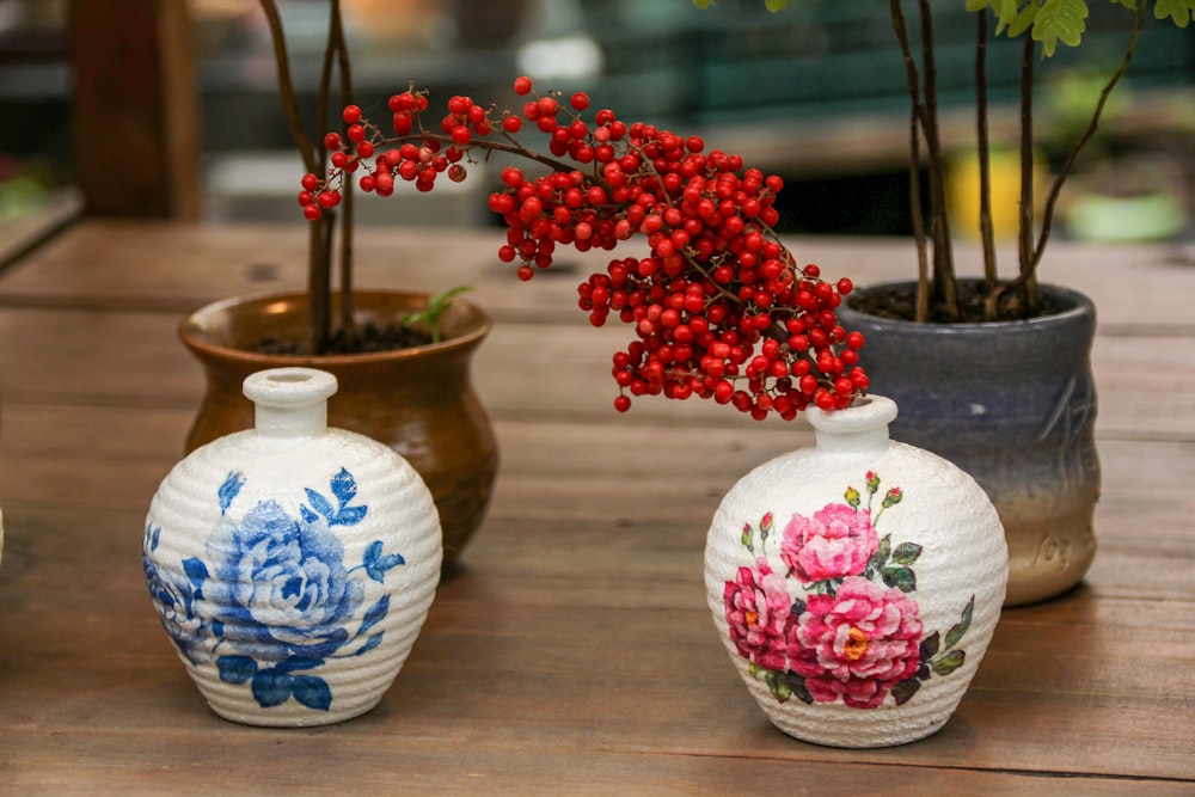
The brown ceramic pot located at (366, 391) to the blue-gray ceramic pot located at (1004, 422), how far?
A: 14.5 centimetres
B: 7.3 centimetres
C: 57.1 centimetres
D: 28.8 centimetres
D: 28.8 centimetres
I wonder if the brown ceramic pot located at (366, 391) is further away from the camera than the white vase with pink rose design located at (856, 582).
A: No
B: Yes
B: Yes
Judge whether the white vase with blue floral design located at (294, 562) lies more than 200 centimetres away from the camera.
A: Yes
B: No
B: No
